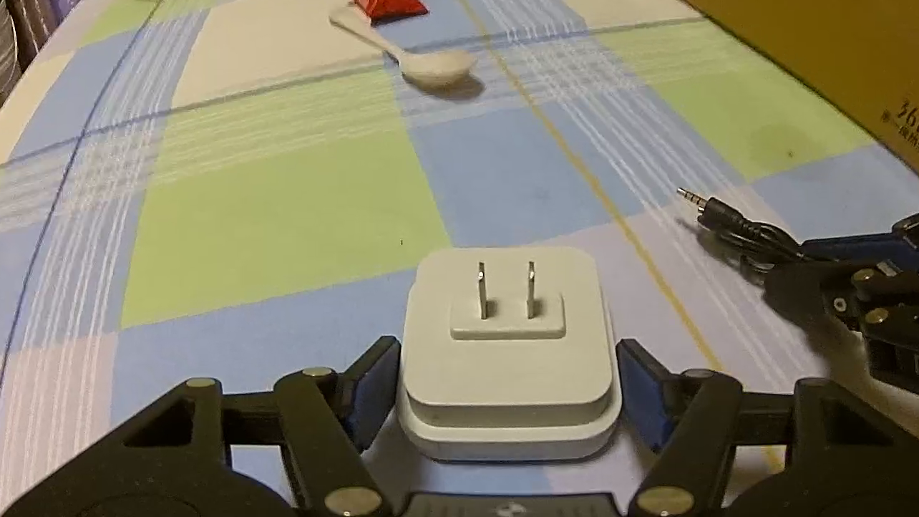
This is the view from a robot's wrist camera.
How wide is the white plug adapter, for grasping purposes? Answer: 5.6 cm.
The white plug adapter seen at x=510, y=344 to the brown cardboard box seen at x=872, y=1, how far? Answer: 28.5 cm.
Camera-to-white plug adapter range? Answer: 13.7 cm.
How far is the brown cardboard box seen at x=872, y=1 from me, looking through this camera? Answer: 24.2 cm.
